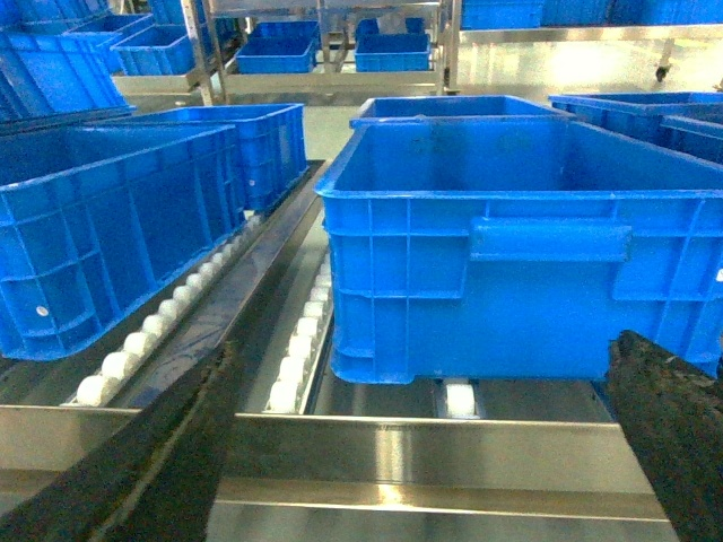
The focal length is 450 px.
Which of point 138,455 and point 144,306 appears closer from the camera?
point 138,455

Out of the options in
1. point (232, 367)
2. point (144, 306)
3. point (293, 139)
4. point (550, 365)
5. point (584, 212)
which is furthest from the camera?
point (293, 139)

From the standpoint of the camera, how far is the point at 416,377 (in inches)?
14.75

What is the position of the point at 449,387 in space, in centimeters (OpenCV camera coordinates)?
(6.5, 8.8, 36.8)

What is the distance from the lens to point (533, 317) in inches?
13.14

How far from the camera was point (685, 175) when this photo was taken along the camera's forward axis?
15.53 inches

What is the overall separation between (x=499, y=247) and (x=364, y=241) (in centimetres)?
9.1

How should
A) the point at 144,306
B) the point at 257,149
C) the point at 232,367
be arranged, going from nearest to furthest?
1. the point at 232,367
2. the point at 144,306
3. the point at 257,149

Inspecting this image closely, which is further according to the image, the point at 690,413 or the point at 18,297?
the point at 18,297

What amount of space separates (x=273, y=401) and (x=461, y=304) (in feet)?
0.558

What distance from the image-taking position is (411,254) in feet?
1.028

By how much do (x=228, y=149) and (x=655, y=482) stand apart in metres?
0.712

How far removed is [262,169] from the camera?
0.801 meters

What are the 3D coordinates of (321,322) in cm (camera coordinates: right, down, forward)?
(-5.3, 4.7, 50.0)

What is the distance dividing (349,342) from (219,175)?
16.96 inches

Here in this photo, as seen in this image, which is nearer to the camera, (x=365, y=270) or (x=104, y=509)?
(x=104, y=509)

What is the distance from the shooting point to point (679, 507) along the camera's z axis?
72mm

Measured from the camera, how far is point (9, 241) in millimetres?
356

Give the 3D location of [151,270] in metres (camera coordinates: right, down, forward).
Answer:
(-0.256, -0.012, 0.529)

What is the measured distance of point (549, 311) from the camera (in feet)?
1.082

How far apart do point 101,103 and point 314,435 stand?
1.106 meters

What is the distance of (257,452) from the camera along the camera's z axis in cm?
33.9

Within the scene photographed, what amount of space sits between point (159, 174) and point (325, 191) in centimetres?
30.8
